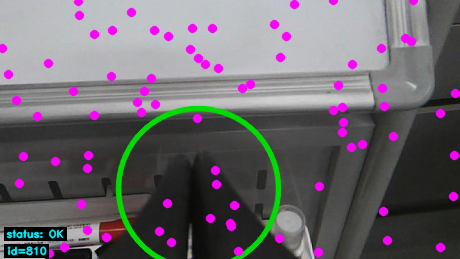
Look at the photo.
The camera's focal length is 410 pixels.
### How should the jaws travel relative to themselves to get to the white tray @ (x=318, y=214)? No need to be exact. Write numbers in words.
ten centimetres to the right / fourteen centimetres down / sixteen centimetres forward

